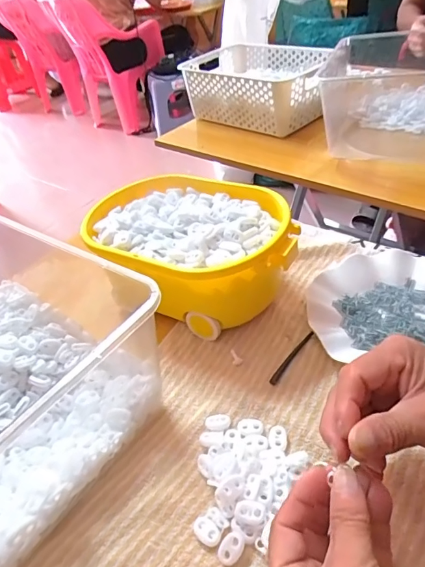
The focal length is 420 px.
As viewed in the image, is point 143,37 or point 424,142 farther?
point 143,37

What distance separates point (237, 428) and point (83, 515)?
144 millimetres

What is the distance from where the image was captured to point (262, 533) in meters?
0.31

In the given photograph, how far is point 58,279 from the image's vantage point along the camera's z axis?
478 millimetres

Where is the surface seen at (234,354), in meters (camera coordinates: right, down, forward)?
(0.022, 0.072, 0.436)

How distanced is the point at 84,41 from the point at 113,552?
2.33 meters

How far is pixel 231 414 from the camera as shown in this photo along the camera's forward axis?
0.39m

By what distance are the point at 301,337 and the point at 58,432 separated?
0.25 m

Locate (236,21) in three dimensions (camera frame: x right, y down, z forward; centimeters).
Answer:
(7.7, -85.2, 138.1)

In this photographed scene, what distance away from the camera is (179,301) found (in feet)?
1.43

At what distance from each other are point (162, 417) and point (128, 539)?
10.5 centimetres

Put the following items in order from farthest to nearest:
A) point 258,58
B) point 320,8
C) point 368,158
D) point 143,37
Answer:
1. point 143,37
2. point 320,8
3. point 258,58
4. point 368,158

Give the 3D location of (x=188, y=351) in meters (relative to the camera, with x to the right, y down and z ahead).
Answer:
(-0.025, 0.073, 0.455)

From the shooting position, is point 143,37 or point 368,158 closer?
point 368,158

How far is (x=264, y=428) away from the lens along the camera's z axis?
37.4cm

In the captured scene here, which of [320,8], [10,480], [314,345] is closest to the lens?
[10,480]

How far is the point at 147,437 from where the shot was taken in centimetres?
38.7

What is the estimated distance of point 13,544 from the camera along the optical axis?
0.951ft

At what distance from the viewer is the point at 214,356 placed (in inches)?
17.44

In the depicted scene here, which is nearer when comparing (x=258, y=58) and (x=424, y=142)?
(x=424, y=142)

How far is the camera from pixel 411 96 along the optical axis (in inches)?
33.24

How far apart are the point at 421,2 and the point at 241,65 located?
2.073 feet

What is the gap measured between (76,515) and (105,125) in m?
2.52
